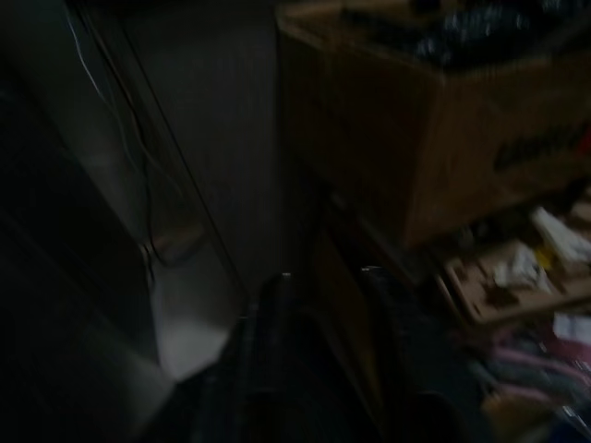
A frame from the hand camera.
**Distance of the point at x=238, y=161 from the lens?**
Roughly 52.6 cm.

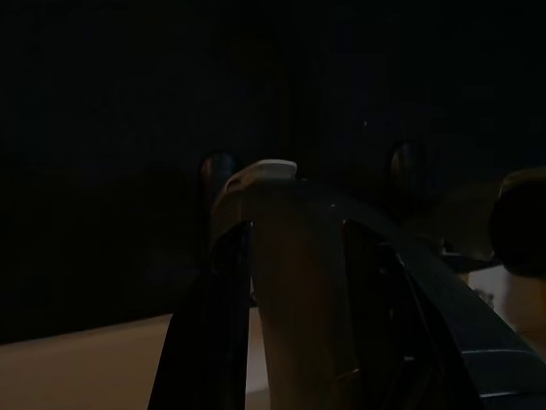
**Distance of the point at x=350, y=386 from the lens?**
Roughly 9.5 cm.

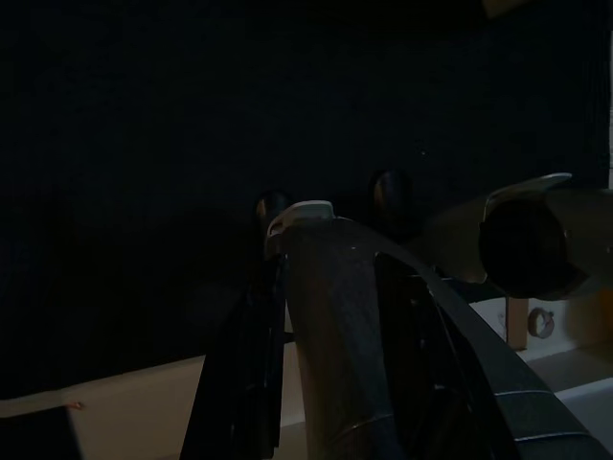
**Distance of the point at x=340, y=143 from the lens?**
Roughly 61.0 cm.

